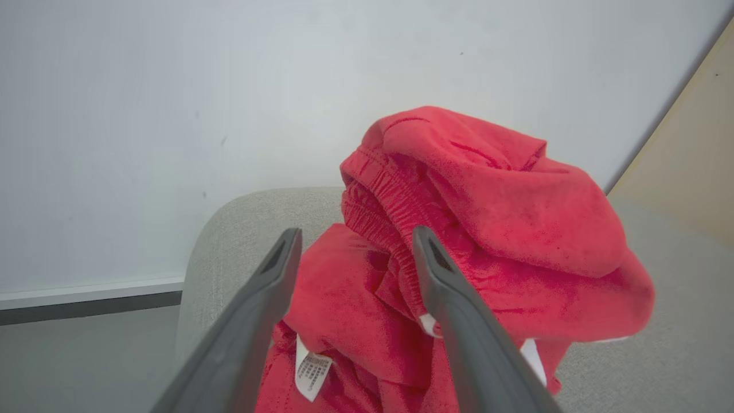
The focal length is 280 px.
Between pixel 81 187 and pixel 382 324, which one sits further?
pixel 81 187

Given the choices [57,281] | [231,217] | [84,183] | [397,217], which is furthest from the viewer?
[57,281]

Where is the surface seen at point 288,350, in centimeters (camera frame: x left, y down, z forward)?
(4.0, 7.5, 14.4)

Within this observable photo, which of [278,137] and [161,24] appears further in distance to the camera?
[278,137]

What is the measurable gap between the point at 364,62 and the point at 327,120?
0.10 meters

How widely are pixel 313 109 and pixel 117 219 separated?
1.190ft

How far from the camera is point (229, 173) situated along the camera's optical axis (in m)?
0.46

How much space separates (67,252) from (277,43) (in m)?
0.49

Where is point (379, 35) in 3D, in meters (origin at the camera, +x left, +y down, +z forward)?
(-0.019, -0.245, 0.408)

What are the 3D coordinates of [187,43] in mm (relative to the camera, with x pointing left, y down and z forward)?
(221, -197, 339)

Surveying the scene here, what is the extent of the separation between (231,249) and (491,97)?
0.51m

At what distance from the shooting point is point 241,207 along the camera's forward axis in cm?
26.0

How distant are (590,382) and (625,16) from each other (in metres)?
0.65

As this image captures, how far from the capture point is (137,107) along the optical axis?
360mm

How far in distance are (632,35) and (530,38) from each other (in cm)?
24.4

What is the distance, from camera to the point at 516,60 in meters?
0.49

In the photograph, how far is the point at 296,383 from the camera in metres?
0.13

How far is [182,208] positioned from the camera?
0.47 m

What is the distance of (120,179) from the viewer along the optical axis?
40.6 centimetres

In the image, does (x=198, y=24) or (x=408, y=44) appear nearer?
(x=198, y=24)

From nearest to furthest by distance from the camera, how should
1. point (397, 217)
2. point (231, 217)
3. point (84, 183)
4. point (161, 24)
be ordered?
1. point (397, 217)
2. point (231, 217)
3. point (161, 24)
4. point (84, 183)

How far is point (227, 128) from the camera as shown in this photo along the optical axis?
415 mm

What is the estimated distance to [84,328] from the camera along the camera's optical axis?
0.47 m
